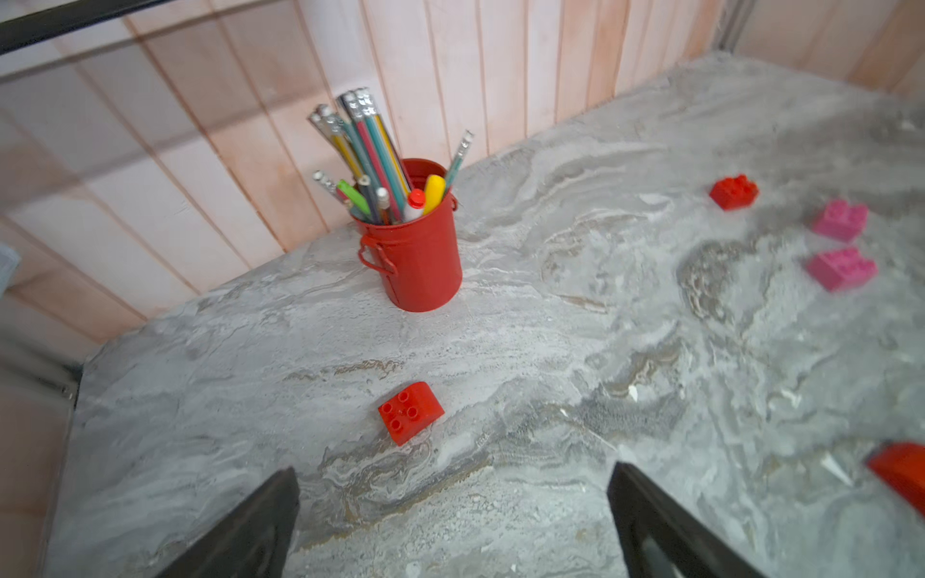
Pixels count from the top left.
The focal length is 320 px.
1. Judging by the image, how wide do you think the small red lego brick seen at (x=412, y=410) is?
About 4.5 cm.
